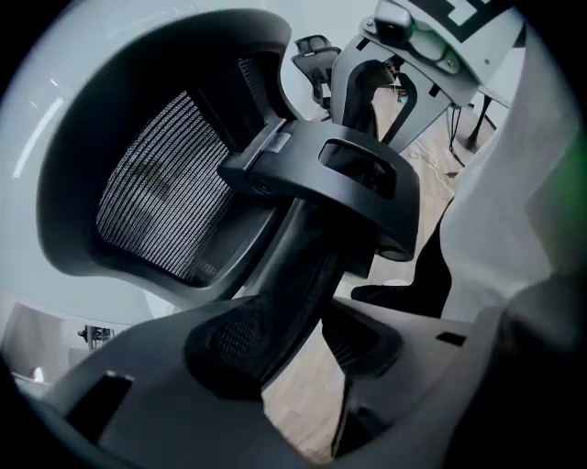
depth of point (387, 282)
Answer in a sentence.
The camera sees point (387, 282) at a depth of 68.8 cm.

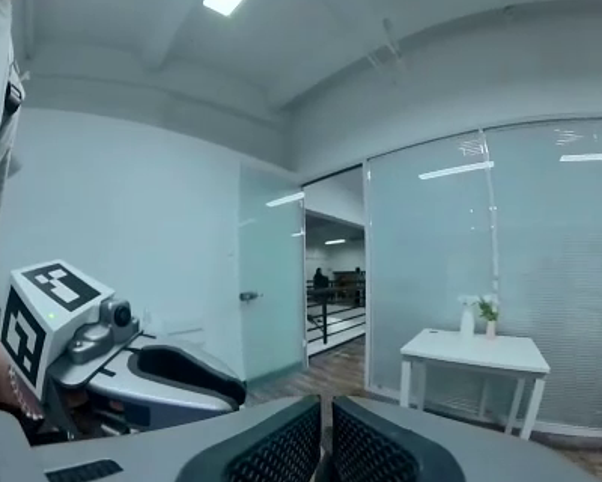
depth of point (340, 375)
Answer in a sentence.
The camera sees point (340, 375) at a depth of 213.0 cm.

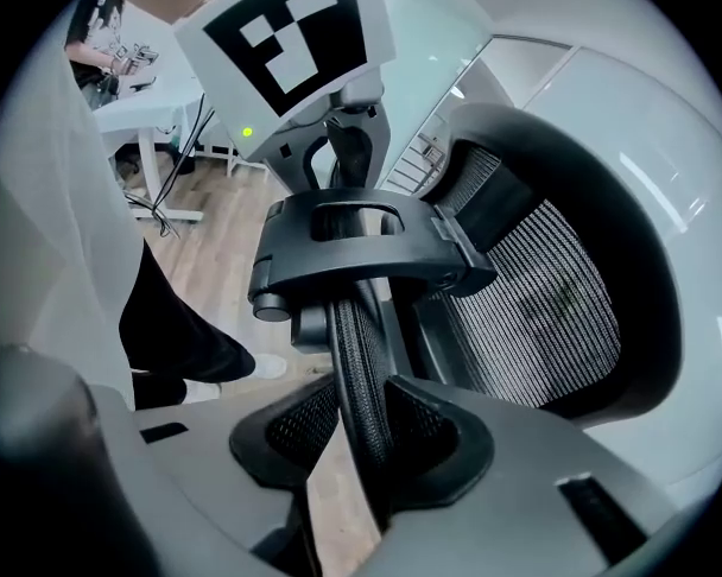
depth of point (342, 121)
Answer in a sentence.
The camera sees point (342, 121) at a depth of 9.9 cm.

